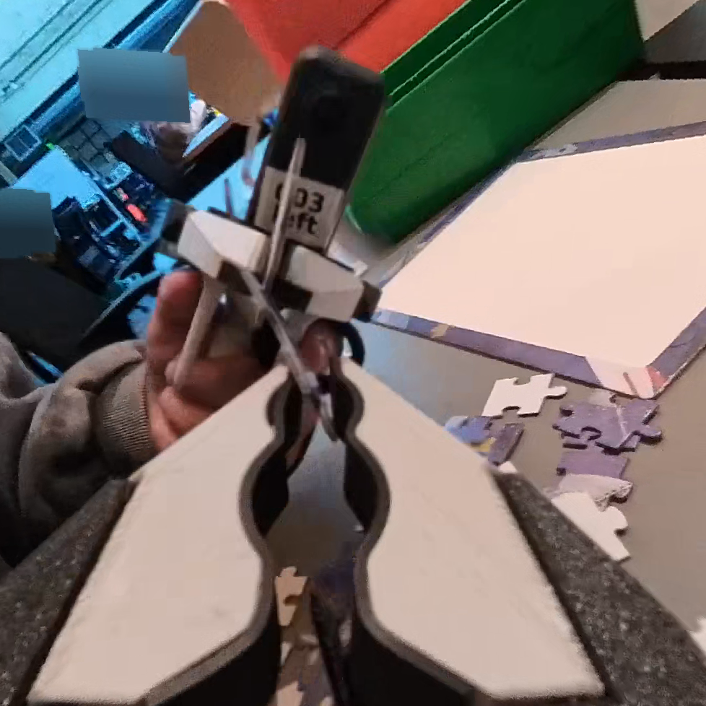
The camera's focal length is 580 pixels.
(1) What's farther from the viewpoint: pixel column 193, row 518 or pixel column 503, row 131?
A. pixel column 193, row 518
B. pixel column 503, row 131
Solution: B. pixel column 503, row 131
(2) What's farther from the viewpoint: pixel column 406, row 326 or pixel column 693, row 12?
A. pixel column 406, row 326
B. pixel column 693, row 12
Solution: B. pixel column 693, row 12
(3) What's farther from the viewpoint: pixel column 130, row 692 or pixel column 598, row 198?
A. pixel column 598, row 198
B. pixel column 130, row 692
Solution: A. pixel column 598, row 198
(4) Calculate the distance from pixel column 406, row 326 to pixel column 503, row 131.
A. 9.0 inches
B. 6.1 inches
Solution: A. 9.0 inches
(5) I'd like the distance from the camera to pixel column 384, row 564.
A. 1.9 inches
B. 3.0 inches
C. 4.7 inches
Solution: B. 3.0 inches
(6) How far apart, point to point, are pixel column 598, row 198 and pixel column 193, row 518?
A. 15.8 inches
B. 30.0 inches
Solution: A. 15.8 inches
